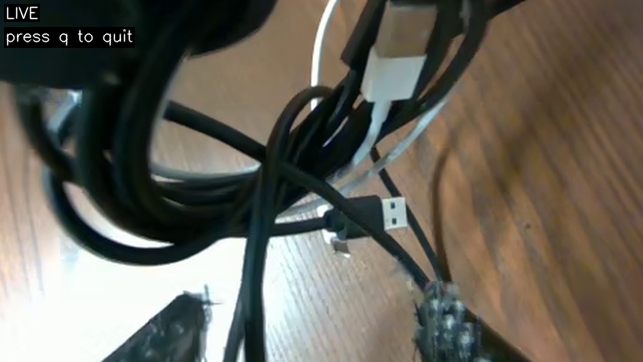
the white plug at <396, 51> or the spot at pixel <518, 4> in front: white plug at <396, 51>
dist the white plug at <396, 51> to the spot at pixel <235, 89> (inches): 8.1
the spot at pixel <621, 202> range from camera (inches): 9.2
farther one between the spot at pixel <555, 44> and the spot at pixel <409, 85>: spot at pixel <555, 44>
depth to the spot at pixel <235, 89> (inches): 11.3
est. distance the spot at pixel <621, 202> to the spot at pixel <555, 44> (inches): 3.6
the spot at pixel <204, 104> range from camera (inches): 11.5
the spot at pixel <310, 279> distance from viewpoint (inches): 10.3
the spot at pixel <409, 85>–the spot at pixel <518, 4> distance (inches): 7.5
